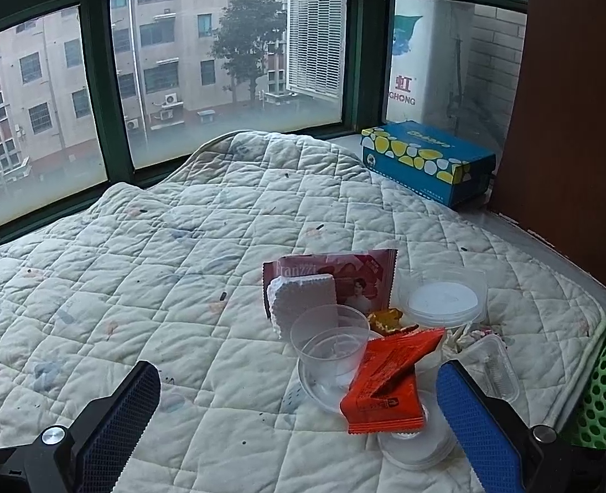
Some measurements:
The range offset of the quilted mat at pixel column 195, row 279 beyond the orange wrapper at pixel column 387, row 381 is 177 mm.
In this image, the depth of point column 389, row 334 is roughly 304 mm.
From the lens, the blue tissue box at pixel column 429, row 160 is about 531 mm away.
